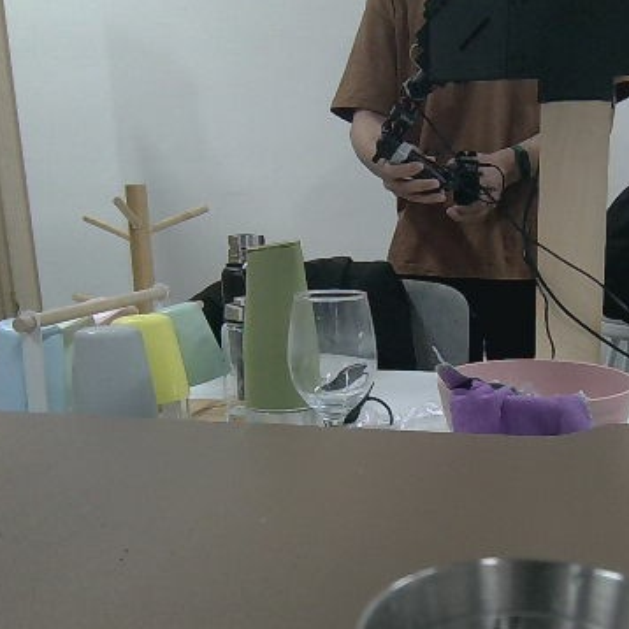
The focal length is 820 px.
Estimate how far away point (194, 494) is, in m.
0.486
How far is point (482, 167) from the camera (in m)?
1.458
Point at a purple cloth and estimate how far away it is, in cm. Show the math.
Pixel: (482, 408)
Edges: (449, 405), (588, 411)
Apparent size = sqrt((588 - 449)^2 + (411 - 405)^2) = 139 px
Physical size ≈ 12.3 cm
Depth = focal length * physical size / apparent size = 820 * 12.3 / 139 = 72.6 cm
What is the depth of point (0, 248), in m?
1.813
